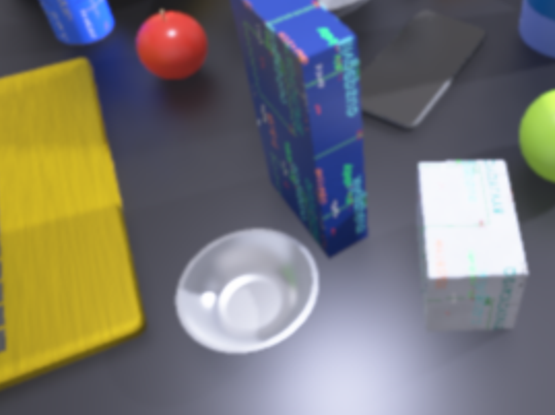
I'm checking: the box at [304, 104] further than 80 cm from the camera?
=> no
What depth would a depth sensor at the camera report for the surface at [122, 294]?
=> Roughly 47.8 cm from the viewpoint.
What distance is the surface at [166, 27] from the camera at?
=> It's roughly 58.9 cm from the lens.
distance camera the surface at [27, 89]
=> 62.6 cm from the camera.
